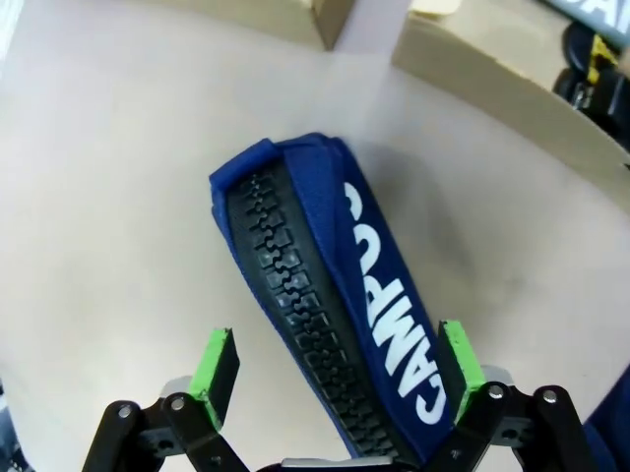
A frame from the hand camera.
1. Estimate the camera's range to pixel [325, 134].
around 191 millimetres
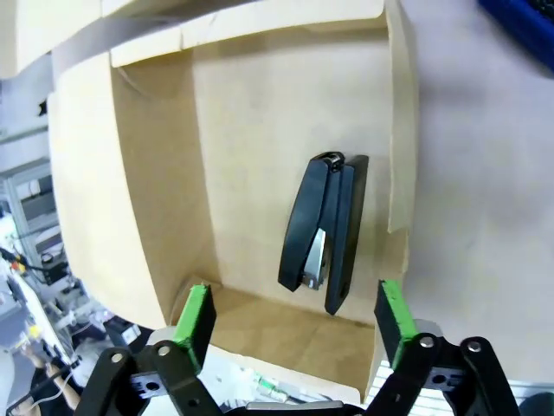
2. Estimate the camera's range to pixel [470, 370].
around 80 millimetres
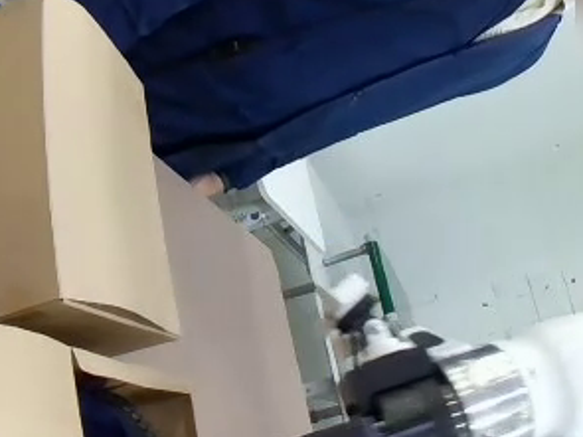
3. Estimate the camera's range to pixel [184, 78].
around 811 millimetres
